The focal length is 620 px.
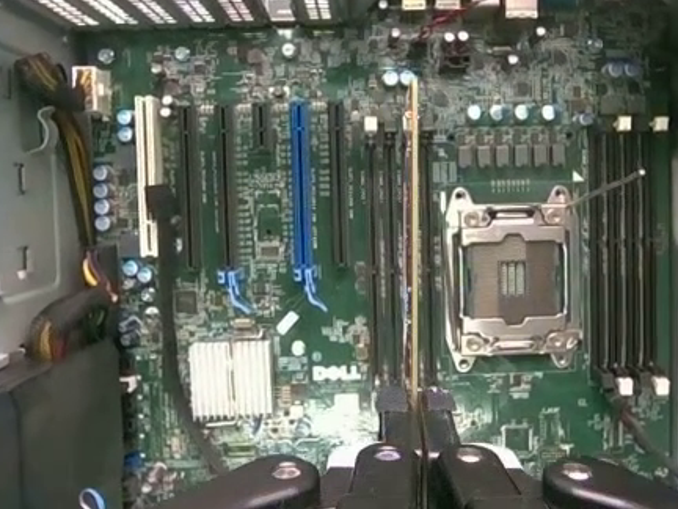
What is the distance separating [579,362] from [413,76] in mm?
187

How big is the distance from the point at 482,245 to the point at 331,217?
0.086 m

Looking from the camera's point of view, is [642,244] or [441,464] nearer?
[441,464]

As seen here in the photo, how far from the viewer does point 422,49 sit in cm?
33.5

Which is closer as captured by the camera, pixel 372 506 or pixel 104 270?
pixel 372 506

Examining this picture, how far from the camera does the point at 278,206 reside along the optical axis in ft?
1.142

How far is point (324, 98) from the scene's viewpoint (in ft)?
1.120

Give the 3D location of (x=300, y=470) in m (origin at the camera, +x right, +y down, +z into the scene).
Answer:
(-0.006, 0.035, 0.103)

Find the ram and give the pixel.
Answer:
(411, 227)

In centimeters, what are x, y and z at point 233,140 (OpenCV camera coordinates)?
(-5.8, -6.3, 34.4)

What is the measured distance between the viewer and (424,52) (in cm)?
33.6

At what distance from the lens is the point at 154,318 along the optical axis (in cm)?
35.7

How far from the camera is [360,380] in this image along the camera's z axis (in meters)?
0.355

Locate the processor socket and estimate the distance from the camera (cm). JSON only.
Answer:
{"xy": [509, 274], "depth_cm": 34.3}

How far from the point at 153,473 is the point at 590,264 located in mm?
275

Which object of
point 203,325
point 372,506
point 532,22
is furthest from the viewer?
point 203,325

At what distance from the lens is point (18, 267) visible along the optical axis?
0.292 m

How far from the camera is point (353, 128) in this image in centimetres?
34.2

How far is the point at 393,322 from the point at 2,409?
19.1cm
